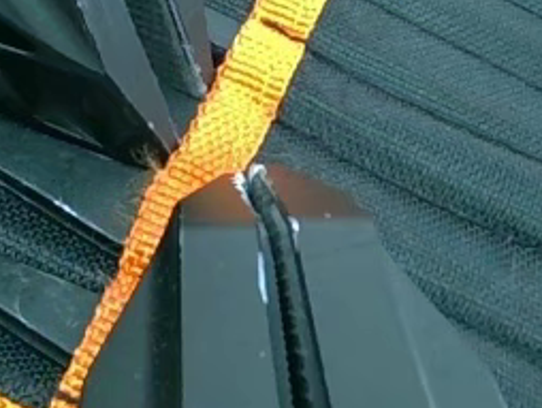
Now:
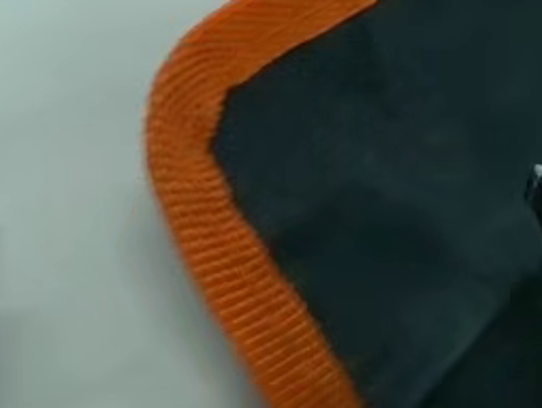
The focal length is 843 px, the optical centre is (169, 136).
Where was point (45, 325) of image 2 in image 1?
out of view
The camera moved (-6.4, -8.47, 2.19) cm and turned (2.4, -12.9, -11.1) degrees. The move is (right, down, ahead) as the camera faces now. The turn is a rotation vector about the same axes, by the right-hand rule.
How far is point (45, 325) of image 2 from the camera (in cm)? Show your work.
In image 1: out of view, so can't triangulate
Depth: about 10.7 cm
